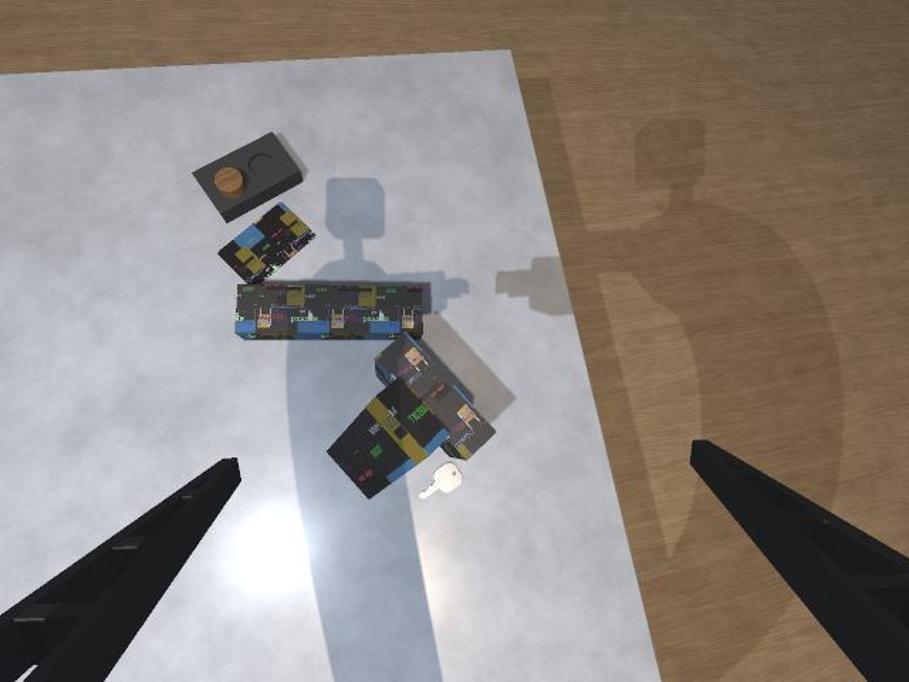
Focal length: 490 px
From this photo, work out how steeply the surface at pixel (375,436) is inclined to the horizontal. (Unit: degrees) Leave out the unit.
61

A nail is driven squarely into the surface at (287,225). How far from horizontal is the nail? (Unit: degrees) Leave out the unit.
90

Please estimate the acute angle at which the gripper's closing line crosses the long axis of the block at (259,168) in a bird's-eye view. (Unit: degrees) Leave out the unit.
34

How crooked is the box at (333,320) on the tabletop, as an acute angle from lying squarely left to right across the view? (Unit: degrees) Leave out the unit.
2

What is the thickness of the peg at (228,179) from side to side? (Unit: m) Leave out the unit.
0.026

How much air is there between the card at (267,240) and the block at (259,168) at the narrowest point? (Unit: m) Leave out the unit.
0.008

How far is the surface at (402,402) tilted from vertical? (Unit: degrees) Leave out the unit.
61

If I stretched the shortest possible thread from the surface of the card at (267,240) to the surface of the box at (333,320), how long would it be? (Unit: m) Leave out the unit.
0.007

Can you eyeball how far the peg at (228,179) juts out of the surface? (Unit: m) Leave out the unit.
0.014

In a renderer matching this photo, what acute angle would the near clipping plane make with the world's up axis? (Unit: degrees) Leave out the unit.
75

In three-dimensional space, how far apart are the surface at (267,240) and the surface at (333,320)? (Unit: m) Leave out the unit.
0.123

